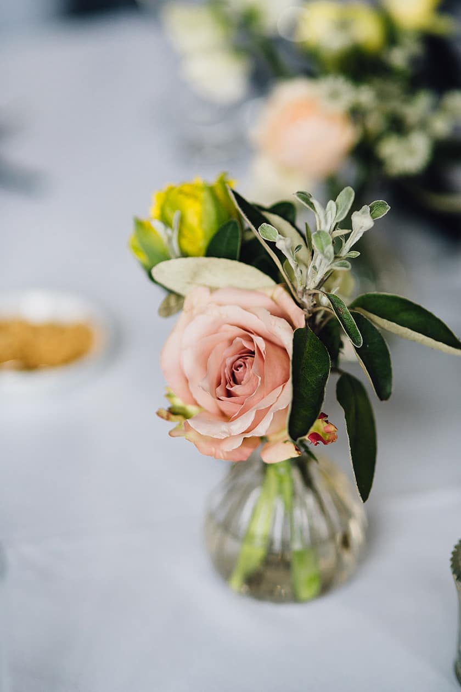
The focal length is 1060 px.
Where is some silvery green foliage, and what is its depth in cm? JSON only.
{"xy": [321, 241], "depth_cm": 41.0}
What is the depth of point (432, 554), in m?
0.554
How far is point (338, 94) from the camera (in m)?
0.667
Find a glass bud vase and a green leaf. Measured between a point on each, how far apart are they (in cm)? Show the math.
Glass bud vase: pixel (285, 529), depth ≈ 51.3 cm
Green leaf: pixel (358, 430), depth ≈ 44.9 cm
Offset in the image plane ≈ 6.0 cm
Depth offset = 51.3 - 44.9 = 6.4 cm
Total distance = √(offset in the image plane² + depth offset²) = √(6.0² + 6.4²) = 8.8 cm
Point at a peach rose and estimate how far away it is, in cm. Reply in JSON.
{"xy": [235, 373], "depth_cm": 44.3}
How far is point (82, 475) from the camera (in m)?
0.615
